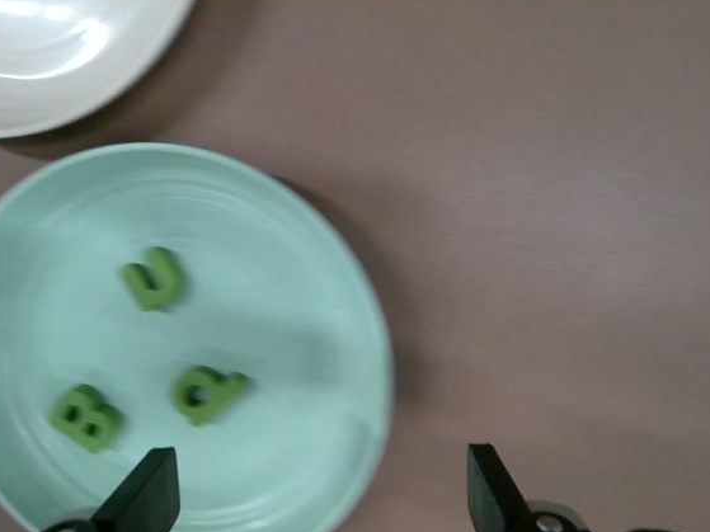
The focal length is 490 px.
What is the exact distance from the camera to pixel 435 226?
0.219 m

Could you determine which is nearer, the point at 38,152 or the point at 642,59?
the point at 642,59

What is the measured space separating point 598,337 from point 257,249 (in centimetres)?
15.8

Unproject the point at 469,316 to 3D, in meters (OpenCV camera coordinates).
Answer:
(0.052, 0.023, 0.223)

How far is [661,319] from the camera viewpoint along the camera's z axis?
0.715 ft

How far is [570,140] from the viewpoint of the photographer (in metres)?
0.211

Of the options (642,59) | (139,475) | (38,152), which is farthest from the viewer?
(38,152)

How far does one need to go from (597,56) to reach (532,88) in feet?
0.096

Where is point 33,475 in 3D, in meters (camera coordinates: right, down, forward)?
(-0.153, 0.100, 0.231)

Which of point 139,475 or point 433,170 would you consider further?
point 433,170

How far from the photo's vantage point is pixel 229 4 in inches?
8.40

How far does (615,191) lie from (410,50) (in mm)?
107

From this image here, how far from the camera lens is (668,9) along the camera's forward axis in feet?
0.665

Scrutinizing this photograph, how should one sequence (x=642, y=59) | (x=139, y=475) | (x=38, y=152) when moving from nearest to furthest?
1. (x=139, y=475)
2. (x=642, y=59)
3. (x=38, y=152)

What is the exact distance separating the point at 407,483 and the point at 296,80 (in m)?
0.194

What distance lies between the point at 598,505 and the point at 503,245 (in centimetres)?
13.4

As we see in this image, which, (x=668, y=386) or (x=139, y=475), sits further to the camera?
(x=668, y=386)

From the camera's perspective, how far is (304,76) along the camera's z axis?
21.5 centimetres

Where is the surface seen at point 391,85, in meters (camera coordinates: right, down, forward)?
(0.016, -0.078, 0.213)

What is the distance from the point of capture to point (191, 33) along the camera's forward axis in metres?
0.216

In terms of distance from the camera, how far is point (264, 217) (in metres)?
0.210

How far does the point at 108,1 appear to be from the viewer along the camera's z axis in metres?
0.210

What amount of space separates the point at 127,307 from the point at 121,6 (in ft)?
0.430
